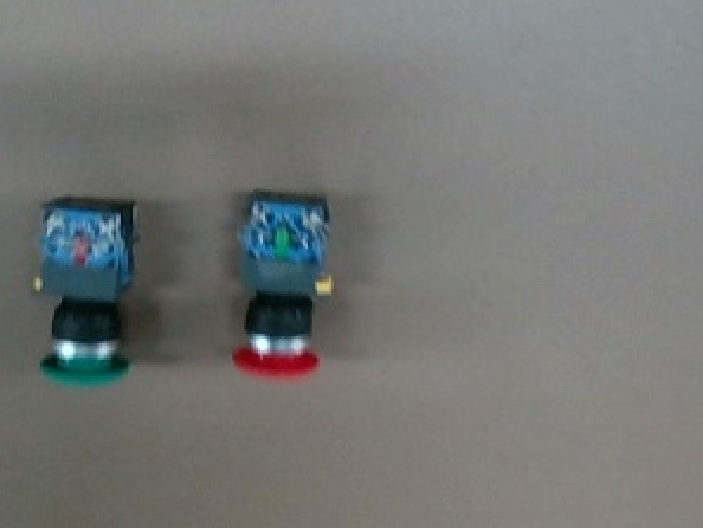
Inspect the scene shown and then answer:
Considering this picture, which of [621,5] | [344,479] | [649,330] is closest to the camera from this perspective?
[621,5]

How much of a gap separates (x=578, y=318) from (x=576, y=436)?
2.33 inches

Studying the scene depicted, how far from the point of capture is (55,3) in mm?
386

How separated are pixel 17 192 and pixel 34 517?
0.161 m

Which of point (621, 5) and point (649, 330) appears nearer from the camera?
point (621, 5)

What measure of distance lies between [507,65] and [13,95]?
211mm

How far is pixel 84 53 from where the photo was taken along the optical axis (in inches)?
15.40

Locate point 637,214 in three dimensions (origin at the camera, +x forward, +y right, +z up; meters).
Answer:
(0.398, 0.126, 0.022)

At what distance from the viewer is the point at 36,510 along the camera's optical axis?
45.1cm

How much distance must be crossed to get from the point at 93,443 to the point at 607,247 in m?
0.257

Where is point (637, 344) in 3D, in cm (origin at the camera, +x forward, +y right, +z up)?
(41.4, 13.1, -3.7)

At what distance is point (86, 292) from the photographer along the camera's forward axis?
39.0cm

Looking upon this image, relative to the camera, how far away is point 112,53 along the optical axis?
39.0 cm

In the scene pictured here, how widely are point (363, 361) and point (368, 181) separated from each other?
0.084 metres

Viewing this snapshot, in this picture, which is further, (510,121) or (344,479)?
(344,479)

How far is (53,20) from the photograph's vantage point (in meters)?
0.388

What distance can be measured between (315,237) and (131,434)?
14.0 centimetres

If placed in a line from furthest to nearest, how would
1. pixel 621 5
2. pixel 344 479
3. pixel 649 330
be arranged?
1. pixel 344 479
2. pixel 649 330
3. pixel 621 5

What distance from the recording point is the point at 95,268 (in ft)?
1.271

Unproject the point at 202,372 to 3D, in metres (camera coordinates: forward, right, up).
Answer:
(0.429, -0.069, -0.051)

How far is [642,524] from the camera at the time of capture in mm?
439

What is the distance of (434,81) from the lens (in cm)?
38.7

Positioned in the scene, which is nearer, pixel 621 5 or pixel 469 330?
pixel 621 5
